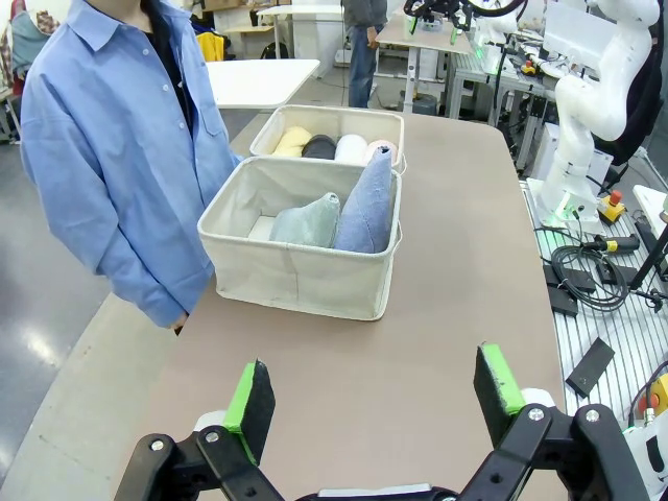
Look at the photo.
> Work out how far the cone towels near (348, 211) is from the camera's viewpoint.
roughly 569 mm
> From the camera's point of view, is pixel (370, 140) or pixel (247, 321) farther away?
pixel (370, 140)
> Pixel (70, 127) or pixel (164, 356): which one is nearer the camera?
pixel (70, 127)
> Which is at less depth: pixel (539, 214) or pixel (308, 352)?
pixel (308, 352)
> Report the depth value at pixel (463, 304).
roughly 596 mm
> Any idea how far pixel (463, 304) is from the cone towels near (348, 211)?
roughly 244 mm
